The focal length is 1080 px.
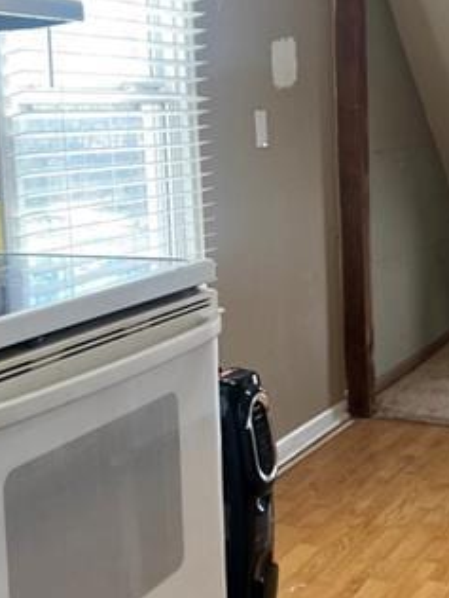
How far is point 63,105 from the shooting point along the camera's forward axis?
8.23 feet

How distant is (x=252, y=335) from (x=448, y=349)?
2.08 meters

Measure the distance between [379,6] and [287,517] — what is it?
2394 millimetres

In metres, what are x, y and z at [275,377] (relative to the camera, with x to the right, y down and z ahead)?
(0.17, 0.25, 3.55)

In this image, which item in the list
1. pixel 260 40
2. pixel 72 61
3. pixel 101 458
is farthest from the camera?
pixel 260 40

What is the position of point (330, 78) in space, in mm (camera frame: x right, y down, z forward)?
(387, -807, 3924)

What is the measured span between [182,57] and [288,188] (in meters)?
0.77

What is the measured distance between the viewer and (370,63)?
4483mm

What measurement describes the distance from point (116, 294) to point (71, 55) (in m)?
1.10

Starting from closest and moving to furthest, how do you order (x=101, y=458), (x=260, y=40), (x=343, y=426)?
(x=101, y=458)
(x=260, y=40)
(x=343, y=426)

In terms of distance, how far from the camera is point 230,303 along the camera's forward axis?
324 centimetres

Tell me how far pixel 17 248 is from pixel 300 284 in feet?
4.99

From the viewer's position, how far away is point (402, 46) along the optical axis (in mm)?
4837

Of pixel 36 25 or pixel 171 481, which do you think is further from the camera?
pixel 36 25

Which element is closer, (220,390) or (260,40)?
(220,390)

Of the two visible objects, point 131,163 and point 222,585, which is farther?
point 131,163

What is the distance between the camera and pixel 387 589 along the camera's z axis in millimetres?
2704

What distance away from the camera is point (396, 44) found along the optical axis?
481 centimetres

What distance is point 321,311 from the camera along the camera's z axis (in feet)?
12.8

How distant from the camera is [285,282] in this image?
3.60 metres

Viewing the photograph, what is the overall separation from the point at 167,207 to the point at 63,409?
1.49 metres

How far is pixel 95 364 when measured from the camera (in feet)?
5.10

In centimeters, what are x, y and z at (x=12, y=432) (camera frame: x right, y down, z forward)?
(-28, 17, 141)
